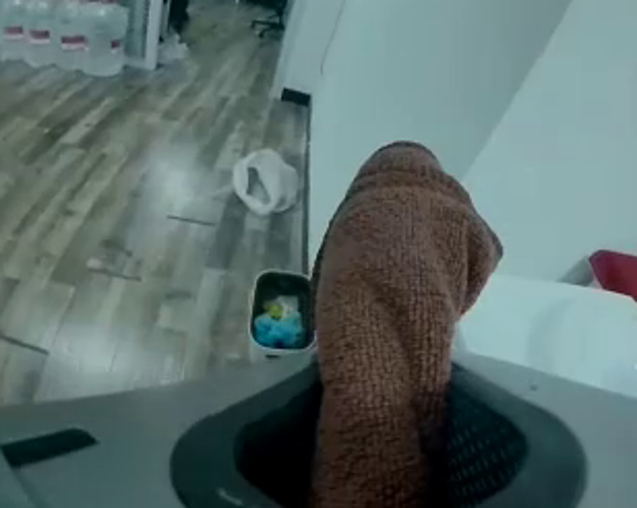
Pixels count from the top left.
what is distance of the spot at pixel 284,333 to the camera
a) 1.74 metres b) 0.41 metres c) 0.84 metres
c)
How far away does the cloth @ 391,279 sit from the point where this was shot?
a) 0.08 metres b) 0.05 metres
a)
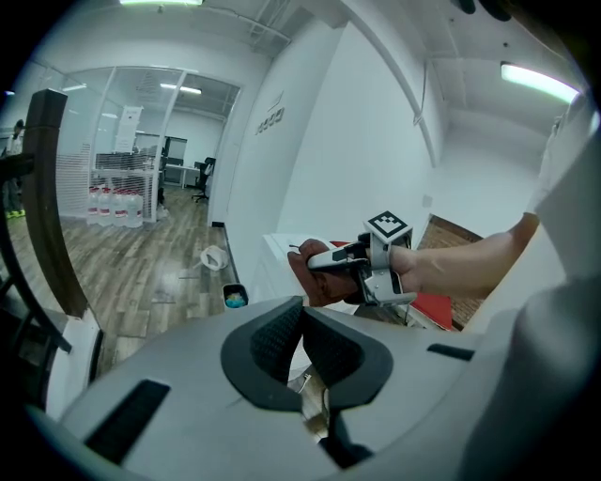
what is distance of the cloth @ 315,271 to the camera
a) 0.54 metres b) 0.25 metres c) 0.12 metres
b)
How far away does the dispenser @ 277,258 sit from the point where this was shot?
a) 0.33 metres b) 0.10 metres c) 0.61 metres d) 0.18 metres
a)
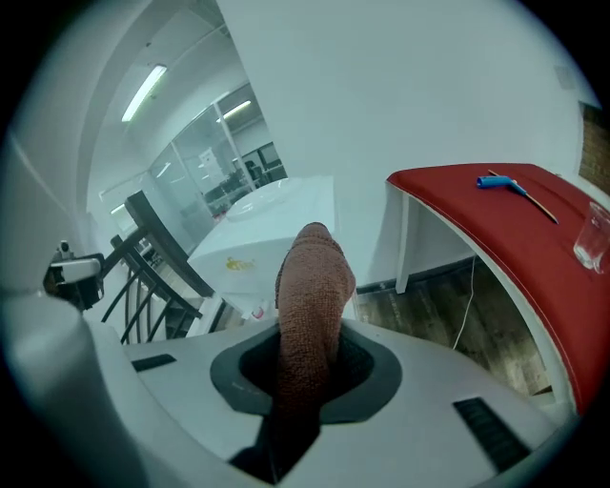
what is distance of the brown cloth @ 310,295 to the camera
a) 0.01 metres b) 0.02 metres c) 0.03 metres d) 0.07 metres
d)
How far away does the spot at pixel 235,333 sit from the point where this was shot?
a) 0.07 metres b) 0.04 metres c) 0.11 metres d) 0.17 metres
a)
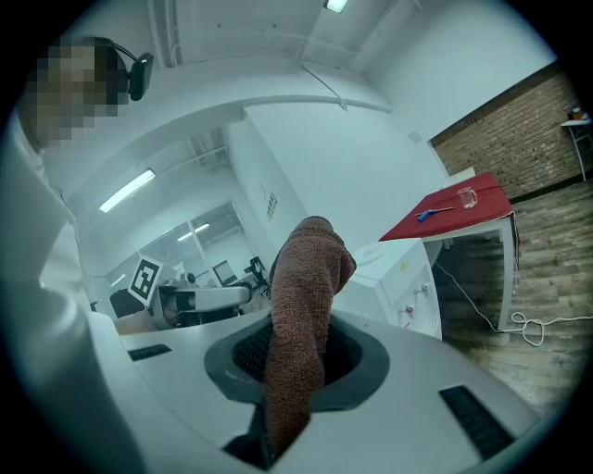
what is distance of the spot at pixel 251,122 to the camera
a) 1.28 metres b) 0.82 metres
b)
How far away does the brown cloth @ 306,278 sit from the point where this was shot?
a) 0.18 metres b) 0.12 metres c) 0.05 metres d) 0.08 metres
d)
